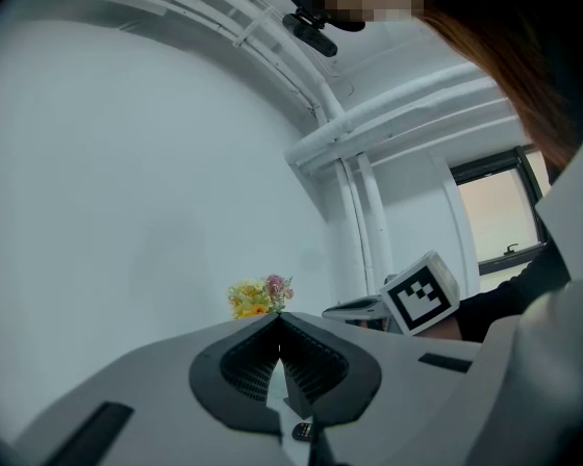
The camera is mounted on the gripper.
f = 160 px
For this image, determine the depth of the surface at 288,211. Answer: Around 105.3 centimeters.
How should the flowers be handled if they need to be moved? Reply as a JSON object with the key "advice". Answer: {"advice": "Grip them gently low down, below the blooms, and avoid squeezing the petals."}
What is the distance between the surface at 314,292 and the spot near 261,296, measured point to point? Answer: Around 73.8 centimeters.
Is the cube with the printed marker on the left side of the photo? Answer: No, it's on the right.
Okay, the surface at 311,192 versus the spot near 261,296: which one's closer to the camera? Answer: The spot near 261,296.
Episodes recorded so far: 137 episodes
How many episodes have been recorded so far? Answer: 137 episodes
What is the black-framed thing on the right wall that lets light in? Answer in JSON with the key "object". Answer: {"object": "window"}
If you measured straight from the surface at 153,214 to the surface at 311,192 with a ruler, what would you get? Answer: Around 119.6 centimeters.
